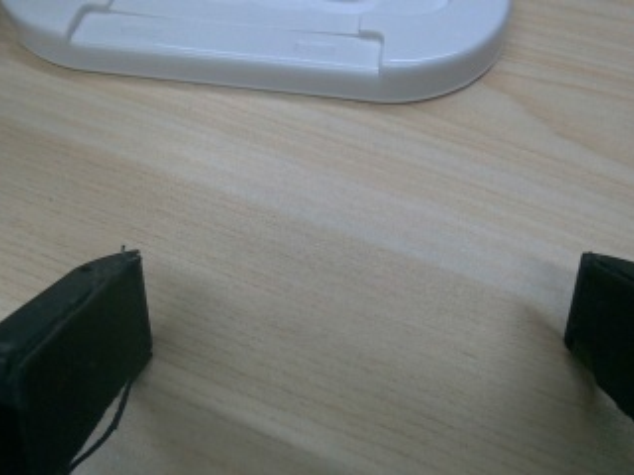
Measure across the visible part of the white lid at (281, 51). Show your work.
Physical span ≈ 14.5 cm
Opposite edges: (34, 51), (498, 51)
Span in pixels = 498 - 34 = 464 px
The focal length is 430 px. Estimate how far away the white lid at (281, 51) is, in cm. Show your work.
Depth = focal length × physical span / span in pixels = 430 × 14.5 / 464 = 13.4 cm
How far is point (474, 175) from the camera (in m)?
0.118
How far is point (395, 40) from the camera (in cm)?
12.5
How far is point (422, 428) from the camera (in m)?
0.089
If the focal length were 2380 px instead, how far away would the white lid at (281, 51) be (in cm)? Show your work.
Depth = focal length × physical span / span in pixels = 2380 × 14.5 / 464 = 74.4 cm
